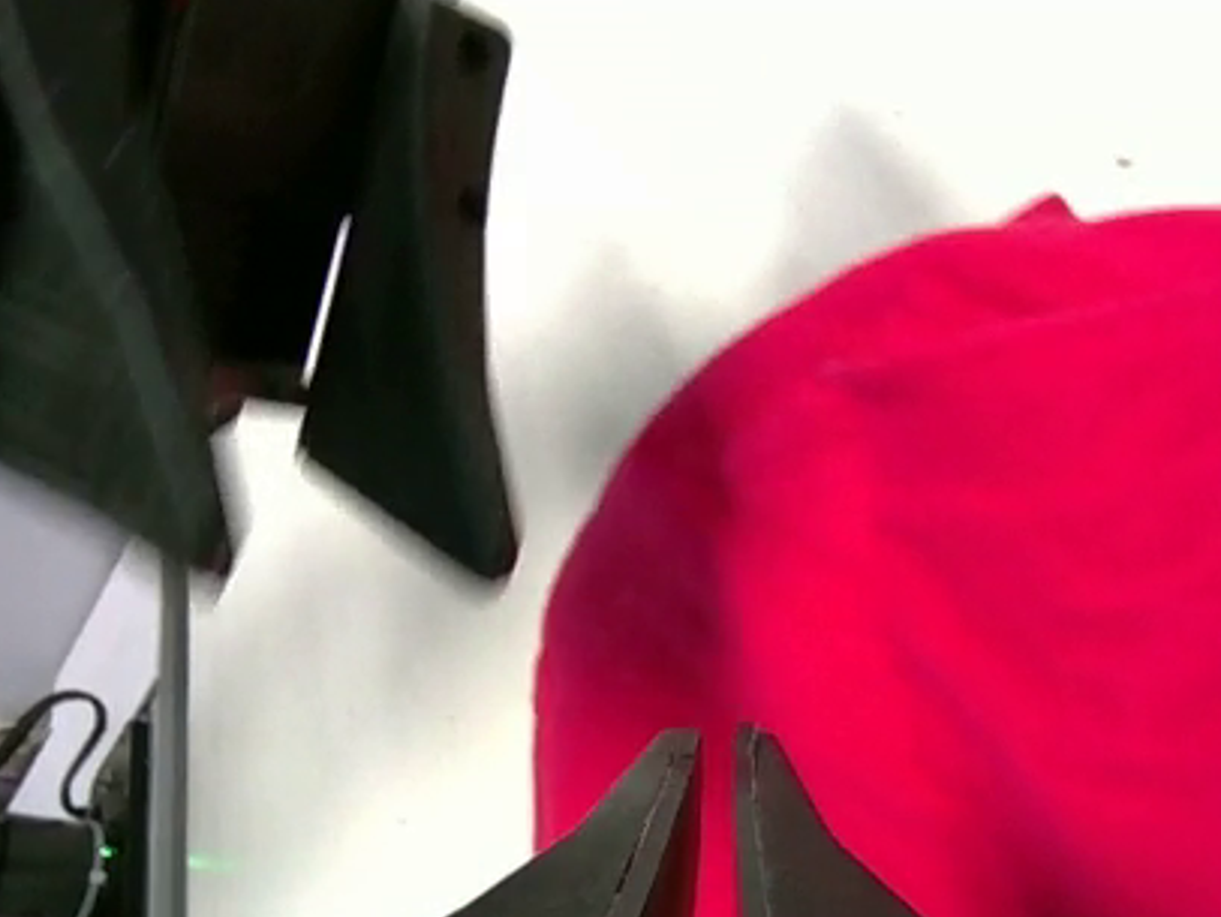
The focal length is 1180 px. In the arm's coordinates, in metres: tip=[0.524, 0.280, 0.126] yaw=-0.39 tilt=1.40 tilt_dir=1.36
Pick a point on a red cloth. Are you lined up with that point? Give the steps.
Red cloth: at (1039, 524)
Going straight down, the gripper lands at: (1033, 855)
Error right in the picture ≈ 0.010 m
Error up in the picture ≈ 0.056 m
Picture right, in the arm's axes = (cos(yaw), sin(yaw)) = (cos(-0.39), sin(-0.39)) = (0.925, -0.380)
Picture up, in the arm's axes = (-sin(yaw), cos(yaw)) = (0.380, 0.925)
Move = error right × picture right + error up × picture up = 0.010 × (0.925, -0.380) + 0.056 × (0.380, 0.925) = (0.031, 0.048) m
New position = tip + move = (0.524, 0.280) + (0.031, 0.048) = (0.555, 0.328) m
Length of the move = √(0.031² + 0.048²) = 0.057 m
Lined up (within 0.02 m)? 0.057 ≥ 0.02, so no
